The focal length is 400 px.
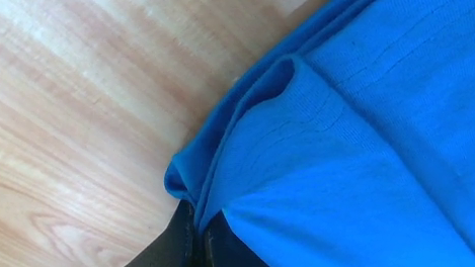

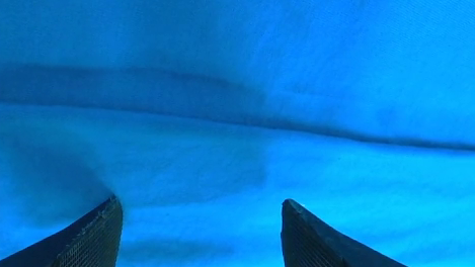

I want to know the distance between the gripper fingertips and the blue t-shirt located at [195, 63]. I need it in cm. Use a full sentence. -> The blue t-shirt located at [195, 63] sits 5.7cm from the gripper's fingertips.
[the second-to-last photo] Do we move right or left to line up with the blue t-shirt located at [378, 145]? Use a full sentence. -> Relative to the end effector, the blue t-shirt located at [378, 145] falls on the right.
